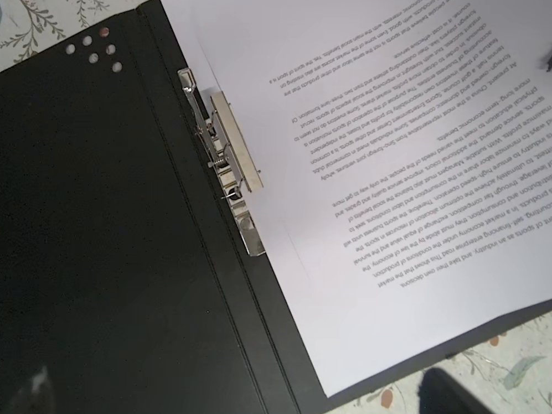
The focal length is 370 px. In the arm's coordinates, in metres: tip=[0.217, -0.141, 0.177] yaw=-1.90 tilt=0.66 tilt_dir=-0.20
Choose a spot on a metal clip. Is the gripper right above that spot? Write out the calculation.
Metal clip: pixel (232, 165)
Going straight down, the gripper lands at: (255, 305)
Gap right in the picture ≈ -0.014 m
Gap up in the picture ≈ 0.090 m
Picture right, in the arm's axes = (cos(yaw), sin(yaw)) = (cos(-1.90), sin(-1.90)) = (-0.323, -0.946)
Picture up, in the arm's axes = (-sin(yaw), cos(yaw)) = (0.946, -0.323)
Move = gap right * picture right + gap up * picture up = -0.014 * (-0.323, -0.946) + 0.090 * (0.946, -0.323) = (0.090, -0.016) m
Target = tip + move = (0.217, -0.141) + (0.090, -0.016) = (0.307, -0.157) m
Length of the move = sqrt(0.090^2 + (-0.016)^2) = 0.091 m
Lined up (within 0.02 m)? 0.091 >= 0.02, so no
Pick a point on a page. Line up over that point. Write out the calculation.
Page: pixel (472, 185)
Going straight down, the gripper lands at: (255, 305)
Gap right in the picture ≈ 0.149 m
Gap up in the picture ≈ 0.074 m
Picture right, in the arm's axes = (cos(yaw), sin(yaw)) = (cos(-1.90), sin(-1.90)) = (-0.323, -0.946)
Picture up, in the arm's axes = (-sin(yaw), cos(yaw)) = (0.946, -0.323)
Move = gap right * picture right + gap up * picture up = 0.149 * (-0.323, -0.946) + 0.074 * (0.946, -0.323) = (0.022, -0.165) m
Target = tip + move = (0.217, -0.141) + (0.022, -0.165) = (0.239, -0.306) m
Length of the move = sqrt(0.022^2 + (-0.165)^2) = 0.166 m
Lined up before the move (within 0.02 m)? 0.166 >= 0.02, so no
